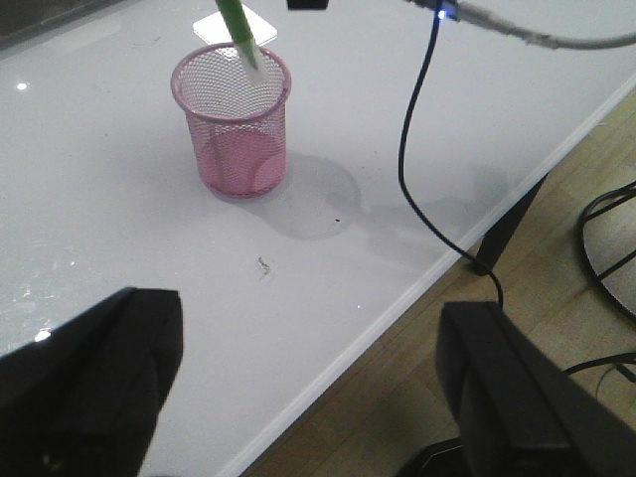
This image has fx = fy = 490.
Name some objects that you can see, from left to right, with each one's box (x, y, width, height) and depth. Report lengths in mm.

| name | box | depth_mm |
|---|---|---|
| pink mesh pen holder | [171, 44, 120, 154] | 348 |
| white paper card | [193, 4, 84, 42] | 556 |
| green marker | [216, 0, 50, 85] | 331 |

